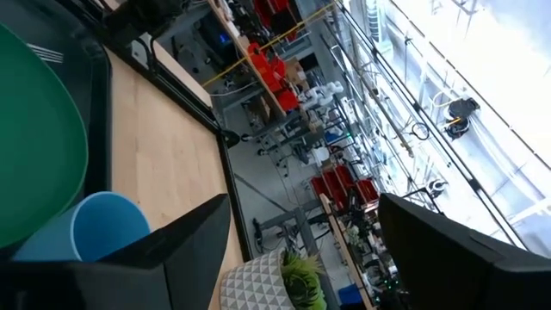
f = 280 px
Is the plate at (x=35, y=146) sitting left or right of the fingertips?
Left

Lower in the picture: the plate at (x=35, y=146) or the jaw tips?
The jaw tips

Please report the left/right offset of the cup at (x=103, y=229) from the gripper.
Left: 174 mm

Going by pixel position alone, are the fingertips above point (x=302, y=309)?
Yes

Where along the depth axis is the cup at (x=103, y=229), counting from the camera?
261 mm

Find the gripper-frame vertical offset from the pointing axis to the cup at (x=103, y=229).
Down: 101 mm

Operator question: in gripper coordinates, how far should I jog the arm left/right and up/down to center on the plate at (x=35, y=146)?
Left: 262 mm, down: 37 mm

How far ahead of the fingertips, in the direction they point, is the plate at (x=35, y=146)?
176 mm

